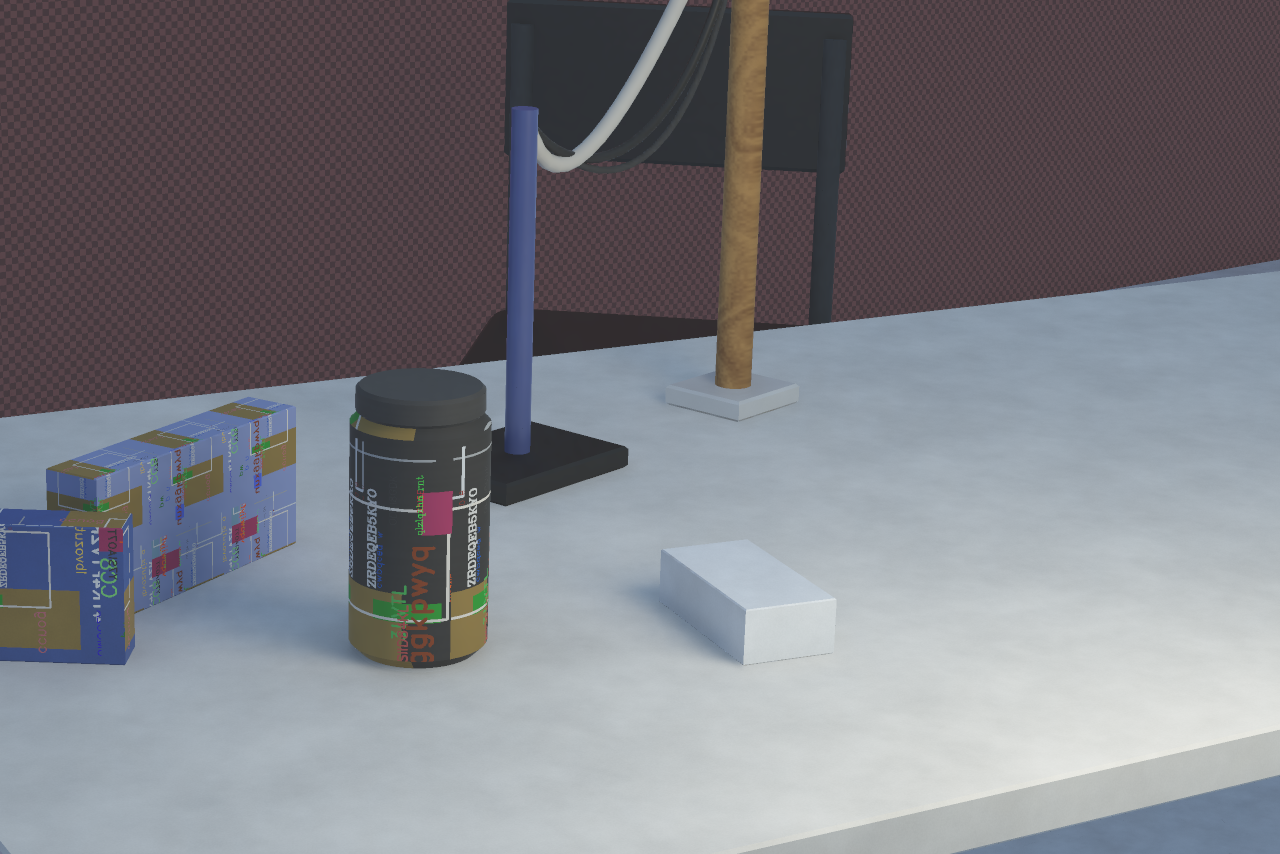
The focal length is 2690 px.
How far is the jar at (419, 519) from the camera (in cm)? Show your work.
Actual size ≈ 15.9 cm
Edge pixels: (419, 667), (420, 368)
Apparent size = √((420 - 419)² + (667 - 368)²) = 299 px
Depth = focal length · actual size / apparent size = 2690 · 15.9 / 299 = 143.0 cm
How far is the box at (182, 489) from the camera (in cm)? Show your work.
Actual size ≈ 9.3 cm
Edge pixels: (160, 428), (214, 578)
Apparent size = √((214 - 160)² + (578 - 428)²) = 159 px
Depth = focal length · actual size / apparent size = 2690 · 9.3 / 159 = 157.3 cm
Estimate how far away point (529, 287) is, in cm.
173.0
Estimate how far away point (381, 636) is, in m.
1.423
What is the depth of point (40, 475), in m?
1.730
